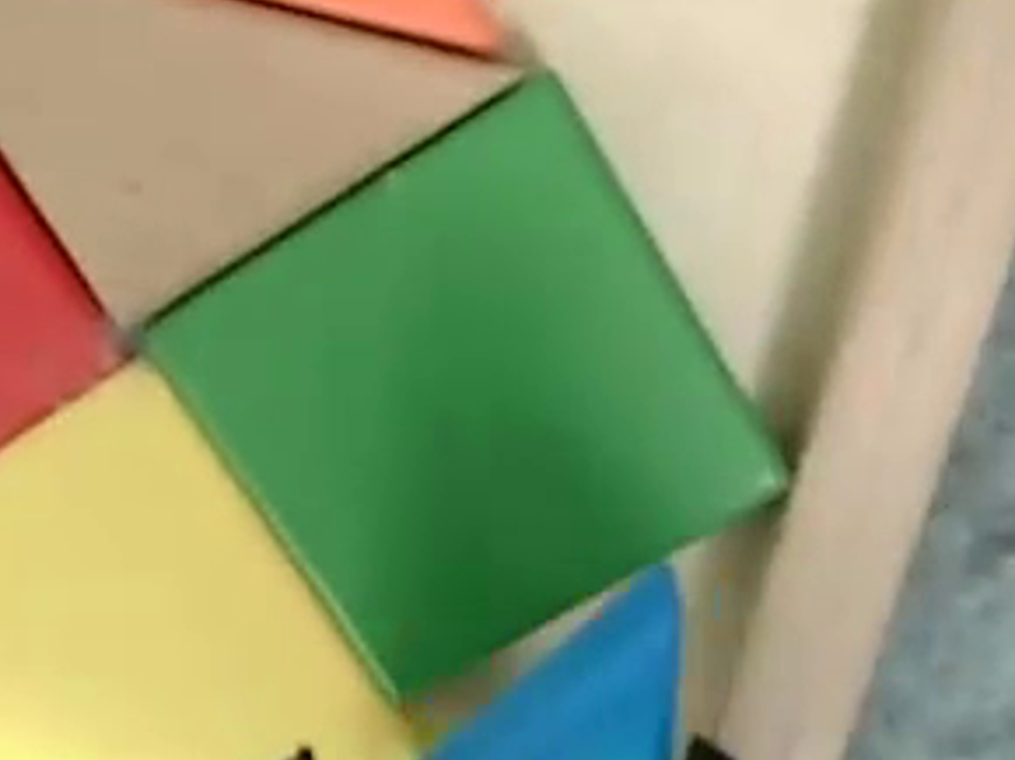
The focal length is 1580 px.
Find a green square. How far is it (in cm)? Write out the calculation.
Location: (453, 390)
Opposite edges: (270, 530), (671, 273)
Size in pixels = sqrt((671 - 270)^2 + (530 - 273)^2) = 476 px
Real size: about 3.6 cm
Depth = focal length * real size / size in pixels = 1580 * 3.6 / 476 = 11.9 cm
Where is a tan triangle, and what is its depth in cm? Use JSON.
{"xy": [159, 131], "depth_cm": 11.2}
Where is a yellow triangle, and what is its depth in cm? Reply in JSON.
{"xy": [1, 670], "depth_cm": 12.8}
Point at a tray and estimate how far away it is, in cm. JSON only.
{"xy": [943, 253], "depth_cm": 11.3}
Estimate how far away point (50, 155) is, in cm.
11.3
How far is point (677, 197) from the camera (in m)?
0.12
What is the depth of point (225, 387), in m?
0.12
